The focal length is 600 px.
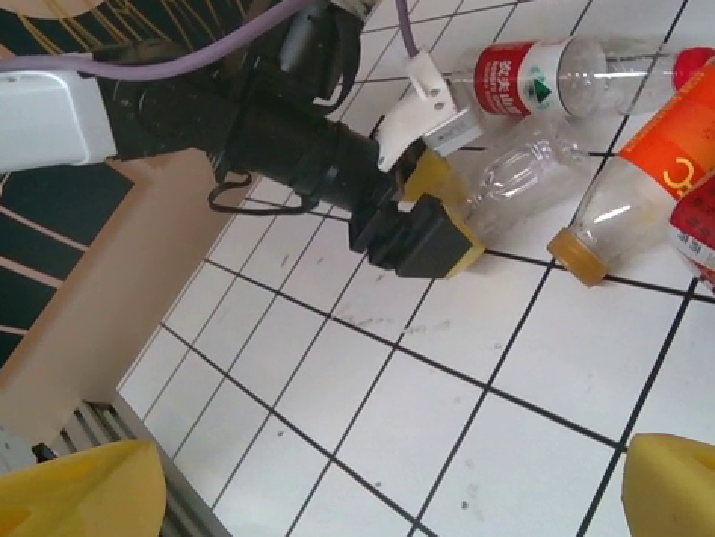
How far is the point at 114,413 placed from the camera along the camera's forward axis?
76.6cm

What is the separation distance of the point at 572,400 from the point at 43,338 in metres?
0.677

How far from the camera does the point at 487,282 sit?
459 millimetres

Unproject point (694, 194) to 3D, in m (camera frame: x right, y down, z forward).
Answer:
(0.178, -0.039, 0.307)

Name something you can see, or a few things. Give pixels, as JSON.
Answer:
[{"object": "clear bottle", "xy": [523, 174]}]

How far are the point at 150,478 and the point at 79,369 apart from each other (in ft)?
2.630

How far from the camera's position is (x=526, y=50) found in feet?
1.552

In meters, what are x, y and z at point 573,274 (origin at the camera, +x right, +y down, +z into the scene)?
(0.141, 0.004, 0.384)

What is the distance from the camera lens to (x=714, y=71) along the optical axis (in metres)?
0.342

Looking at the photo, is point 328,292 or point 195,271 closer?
point 328,292

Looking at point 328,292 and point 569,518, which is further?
point 328,292

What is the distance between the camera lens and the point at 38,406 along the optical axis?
2.594 feet

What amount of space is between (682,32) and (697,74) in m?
0.137

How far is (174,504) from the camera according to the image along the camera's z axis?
570mm

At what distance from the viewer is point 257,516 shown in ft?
1.610

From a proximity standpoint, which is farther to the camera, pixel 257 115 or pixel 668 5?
pixel 668 5

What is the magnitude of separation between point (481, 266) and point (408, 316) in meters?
0.073

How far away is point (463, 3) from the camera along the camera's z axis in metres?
0.716
